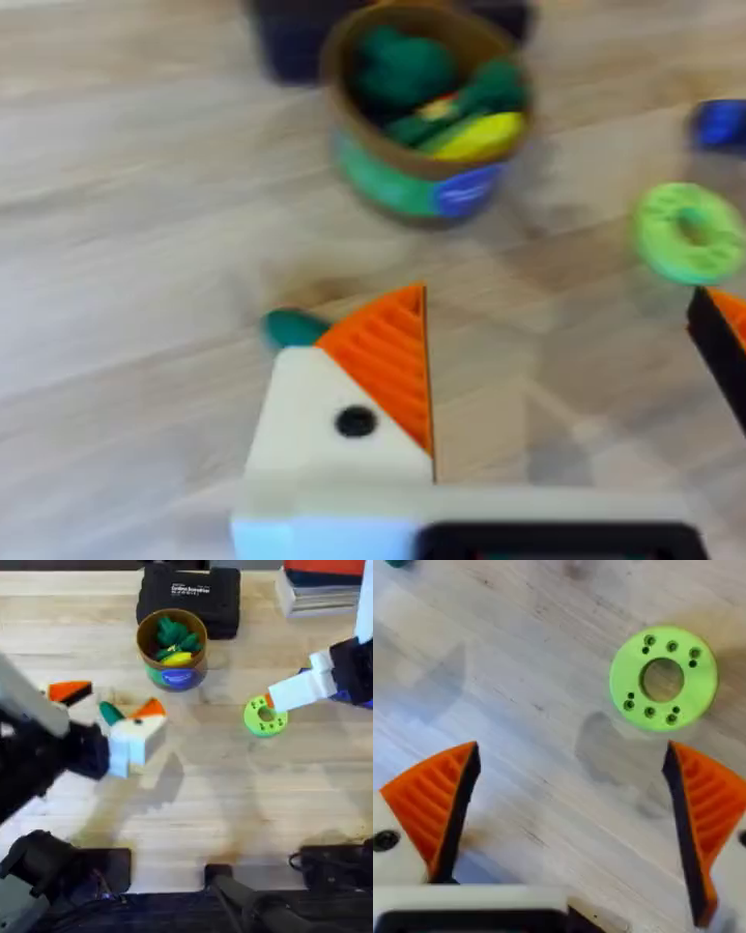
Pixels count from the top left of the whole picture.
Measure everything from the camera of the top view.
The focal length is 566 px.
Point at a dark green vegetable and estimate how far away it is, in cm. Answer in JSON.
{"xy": [295, 325], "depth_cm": 35.2}
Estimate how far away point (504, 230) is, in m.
0.444
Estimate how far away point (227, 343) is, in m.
0.368
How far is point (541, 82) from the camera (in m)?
0.523
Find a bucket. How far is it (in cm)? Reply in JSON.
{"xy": [420, 132], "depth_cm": 37.7}
